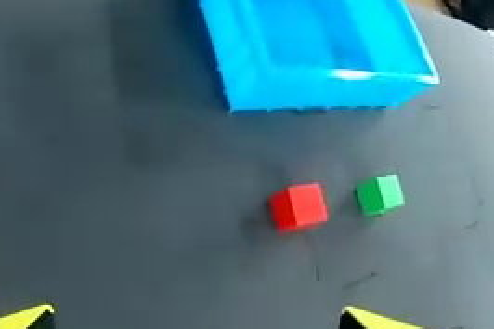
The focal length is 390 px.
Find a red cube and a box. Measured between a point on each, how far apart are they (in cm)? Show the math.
Red cube: at (298, 207), depth: about 28.5 cm
Box: at (312, 45), depth: about 38.5 cm
Offset across the image: about 16.6 cm
Depth offset = 38.5 - 28.5 = 10.0 cm
Total distance = sqrt(offset across the image^2 + depth offset^2) = sqrt(16.6^2 + 10.0^2) = 19.4 cm
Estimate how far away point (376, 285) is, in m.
0.32
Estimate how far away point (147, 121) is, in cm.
30.0
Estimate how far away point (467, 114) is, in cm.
47.2
